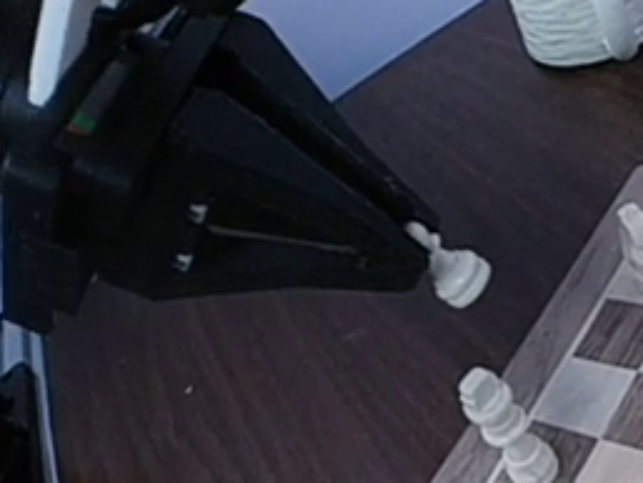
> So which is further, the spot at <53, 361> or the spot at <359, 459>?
The spot at <53, 361>
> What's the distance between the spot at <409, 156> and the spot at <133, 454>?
0.247 m
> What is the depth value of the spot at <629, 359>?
0.297 m
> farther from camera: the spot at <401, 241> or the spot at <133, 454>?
The spot at <133, 454>
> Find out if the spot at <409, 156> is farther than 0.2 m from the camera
Yes
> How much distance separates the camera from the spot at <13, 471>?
0.494 m
